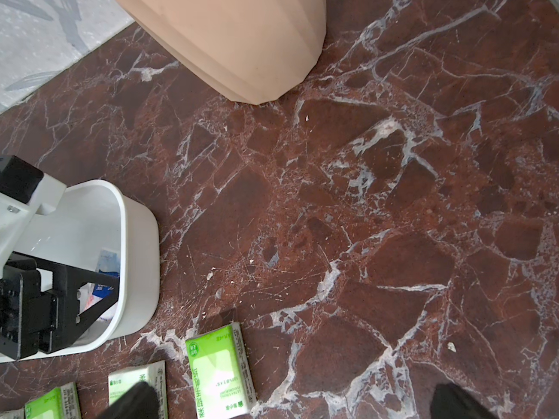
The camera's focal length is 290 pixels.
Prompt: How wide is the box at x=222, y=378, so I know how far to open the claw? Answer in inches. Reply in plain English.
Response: The true width of the box at x=222, y=378 is 2.1 inches.

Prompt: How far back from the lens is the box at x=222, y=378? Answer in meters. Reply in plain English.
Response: The box at x=222, y=378 has a depth from the camera of 0.266 meters.

